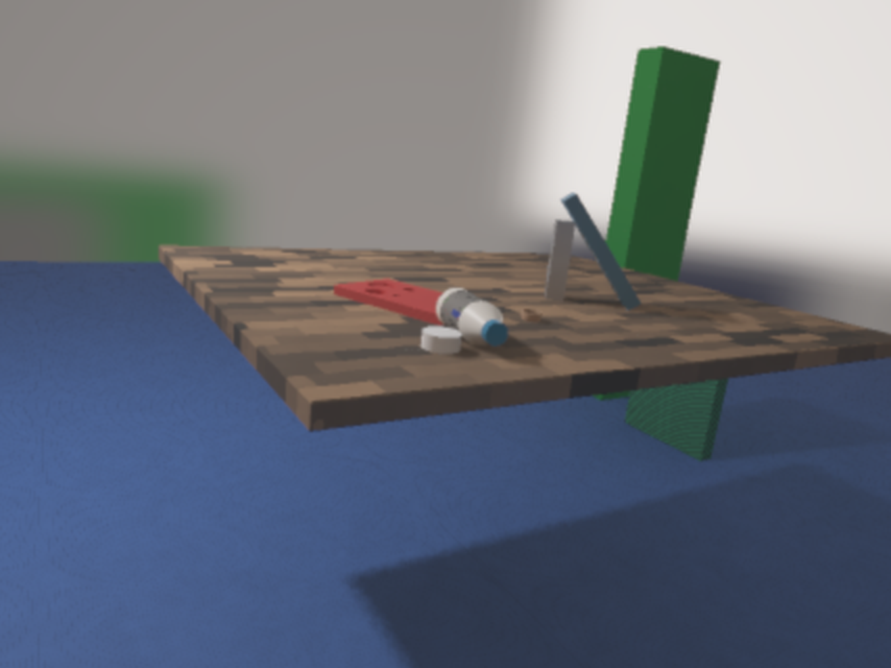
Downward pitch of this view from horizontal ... 15 deg
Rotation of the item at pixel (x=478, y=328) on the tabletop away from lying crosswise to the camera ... 68 deg
